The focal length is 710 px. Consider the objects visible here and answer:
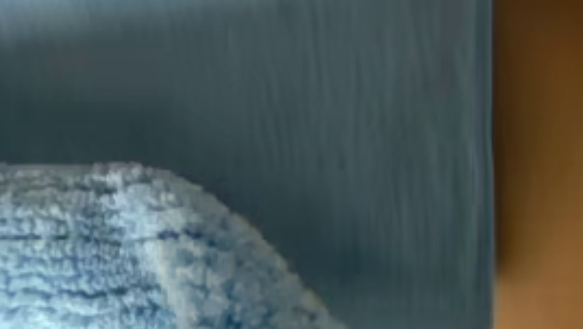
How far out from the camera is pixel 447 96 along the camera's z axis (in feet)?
0.565

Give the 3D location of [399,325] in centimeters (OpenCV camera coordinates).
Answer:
(2.5, 3.8, 17.2)

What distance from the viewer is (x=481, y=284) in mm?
171

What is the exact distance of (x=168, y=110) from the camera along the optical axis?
0.191 metres

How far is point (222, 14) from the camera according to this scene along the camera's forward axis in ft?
0.605

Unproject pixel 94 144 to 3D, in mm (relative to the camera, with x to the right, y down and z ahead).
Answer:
(-56, -6, 197)

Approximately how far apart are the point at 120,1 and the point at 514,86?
0.105 m

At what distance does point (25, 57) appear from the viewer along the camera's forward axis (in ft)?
0.663

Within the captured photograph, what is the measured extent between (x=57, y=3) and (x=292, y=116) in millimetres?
77

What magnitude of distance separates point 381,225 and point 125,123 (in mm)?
75

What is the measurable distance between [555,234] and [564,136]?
0.075 feet

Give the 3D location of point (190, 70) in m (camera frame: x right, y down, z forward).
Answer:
(-0.028, -0.025, 0.189)

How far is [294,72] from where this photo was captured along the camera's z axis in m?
0.181

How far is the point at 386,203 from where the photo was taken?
0.177 m

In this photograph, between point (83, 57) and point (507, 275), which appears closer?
point (507, 275)

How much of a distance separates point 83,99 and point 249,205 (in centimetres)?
5.8

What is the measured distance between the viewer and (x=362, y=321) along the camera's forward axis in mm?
177

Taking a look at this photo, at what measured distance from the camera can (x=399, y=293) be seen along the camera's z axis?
0.175 meters

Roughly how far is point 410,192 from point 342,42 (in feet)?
0.133
